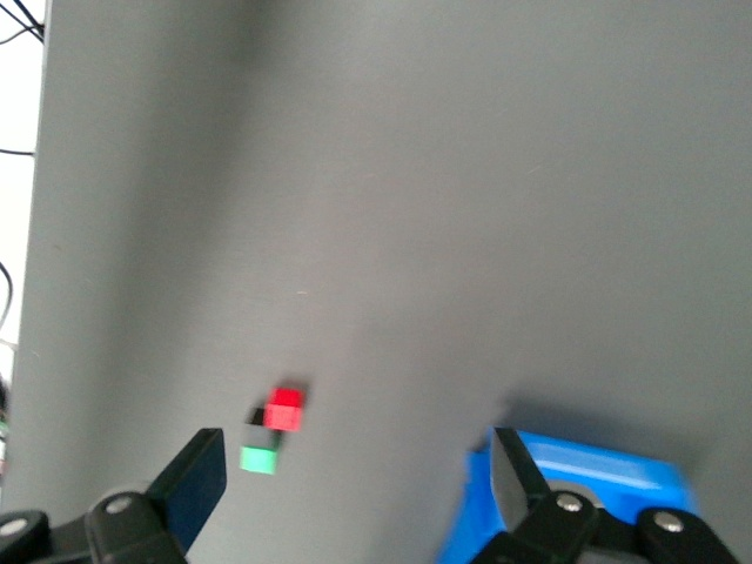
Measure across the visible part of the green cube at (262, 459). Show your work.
True size ≈ 4.2 cm
Edges: (241, 458), (275, 461)
Size in the image = √((275 - 241)² + (461 - 458)²) = 34 px
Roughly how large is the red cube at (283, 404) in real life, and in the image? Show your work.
True size ≈ 5.1 cm
Edges: (280, 430), (286, 388)
Size in the image = √((286 - 280)² + (430 - 388)²) = 42 px
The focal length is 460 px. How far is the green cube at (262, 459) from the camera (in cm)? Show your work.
Distance from the camera = focal length × true size / size in the image = 460 × 4.2 / 34 = 56.8 cm
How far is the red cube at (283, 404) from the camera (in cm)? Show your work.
Distance from the camera = focal length × true size / size in the image = 460 × 5.1 / 42 = 55.9 cm
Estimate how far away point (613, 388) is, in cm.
58.8
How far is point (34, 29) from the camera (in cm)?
44.0
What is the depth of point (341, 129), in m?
0.469
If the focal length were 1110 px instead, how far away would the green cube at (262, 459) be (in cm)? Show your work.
Distance from the camera = focal length × true size / size in the image = 1110 × 4.2 / 34 = 137.1 cm
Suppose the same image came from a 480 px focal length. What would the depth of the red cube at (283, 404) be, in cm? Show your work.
Distance from the camera = focal length × true size / size in the image = 480 × 5.1 / 42 = 58.3 cm
